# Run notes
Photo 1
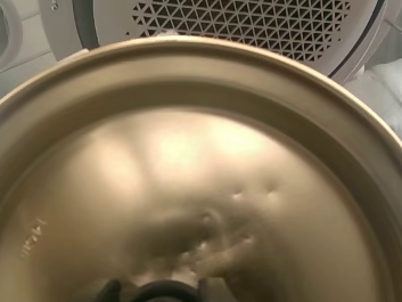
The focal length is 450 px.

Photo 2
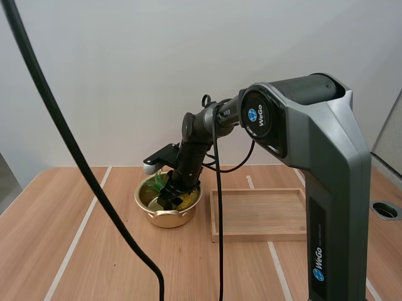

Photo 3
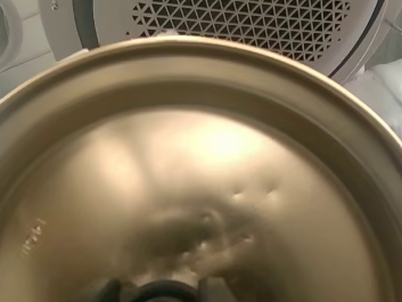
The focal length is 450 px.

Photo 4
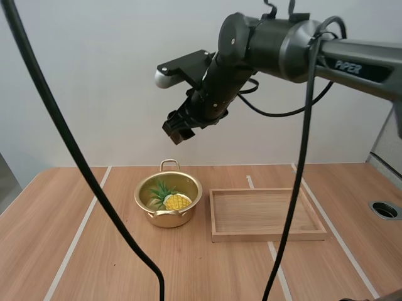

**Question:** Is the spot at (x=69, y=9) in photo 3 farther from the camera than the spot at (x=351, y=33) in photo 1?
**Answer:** No

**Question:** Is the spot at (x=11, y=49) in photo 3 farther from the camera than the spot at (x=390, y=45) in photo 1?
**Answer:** No

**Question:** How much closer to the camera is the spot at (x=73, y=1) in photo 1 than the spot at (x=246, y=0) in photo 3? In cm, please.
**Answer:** 12.7

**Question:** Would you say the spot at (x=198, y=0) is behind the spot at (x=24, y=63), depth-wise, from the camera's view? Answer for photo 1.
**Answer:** No

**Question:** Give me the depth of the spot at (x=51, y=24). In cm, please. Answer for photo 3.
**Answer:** 80.9

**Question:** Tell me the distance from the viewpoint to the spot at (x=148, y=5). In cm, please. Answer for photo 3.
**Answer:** 81.2

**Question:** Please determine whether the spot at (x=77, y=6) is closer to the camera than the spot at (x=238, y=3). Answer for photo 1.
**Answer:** Yes

